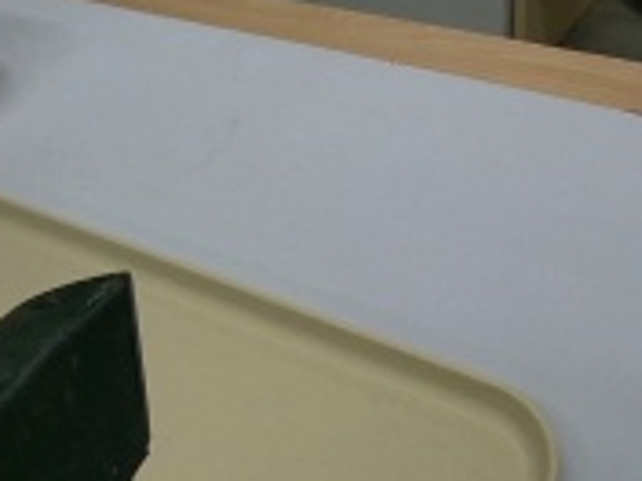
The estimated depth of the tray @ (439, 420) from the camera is 272 millimetres.
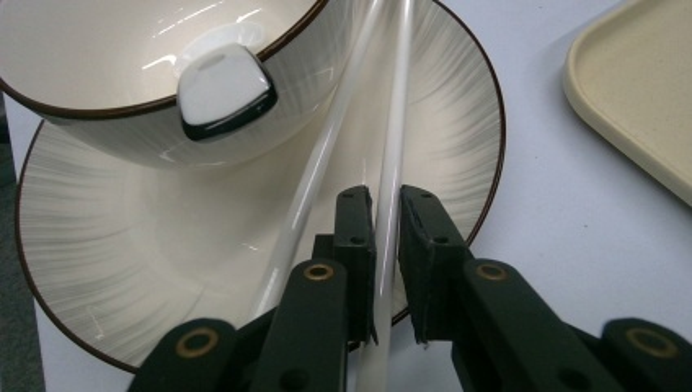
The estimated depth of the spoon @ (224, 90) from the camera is 63 millimetres.
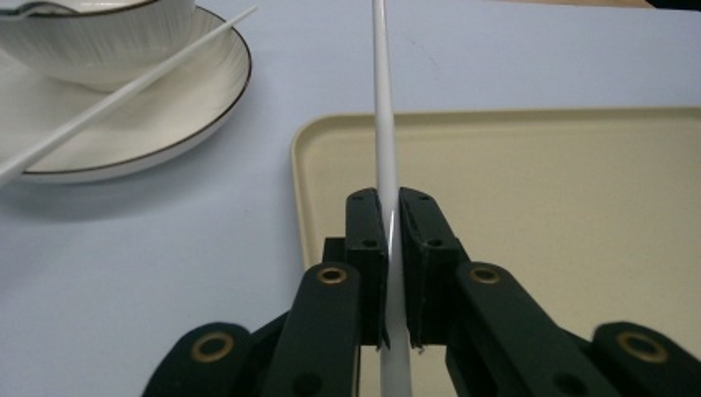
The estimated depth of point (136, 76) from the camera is 213 millimetres.
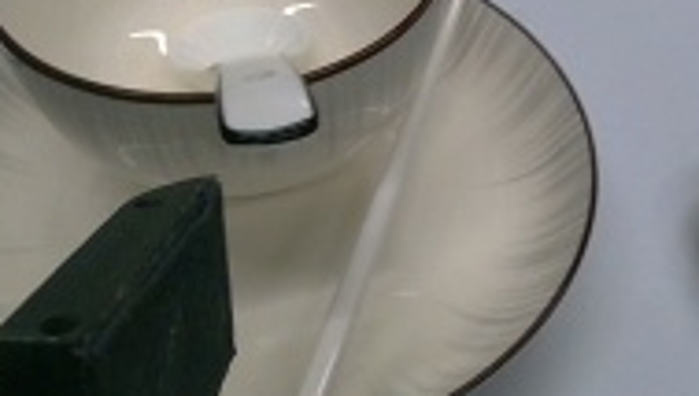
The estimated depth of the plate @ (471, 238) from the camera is 224 millimetres.
